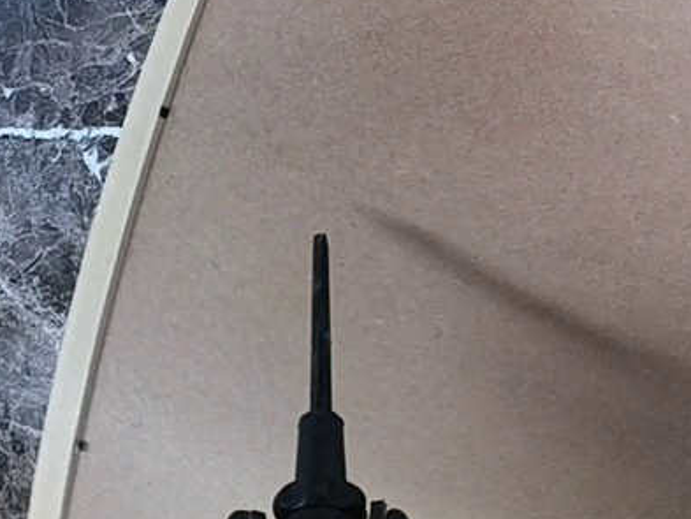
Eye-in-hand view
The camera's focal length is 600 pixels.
Prompt: Can you tell how far the point at (663, 275) is from the camera?
A. 172 millimeters B. 36 millimeters C. 78 millimeters D. 16 millimeters
Response: A.

Prompt: Which sits closer to the camera, the point at (138, 414) or the point at (401, 319), in this frame?
A. the point at (138, 414) B. the point at (401, 319)
Response: B.

Prompt: Is the point at (375, 449) less than 90 millimeters out from the lens?
A. No B. Yes
Response: A.

Prompt: Is the point at (640, 294) nearer the camera than the point at (141, 384) is?
A. No B. Yes
Response: B.

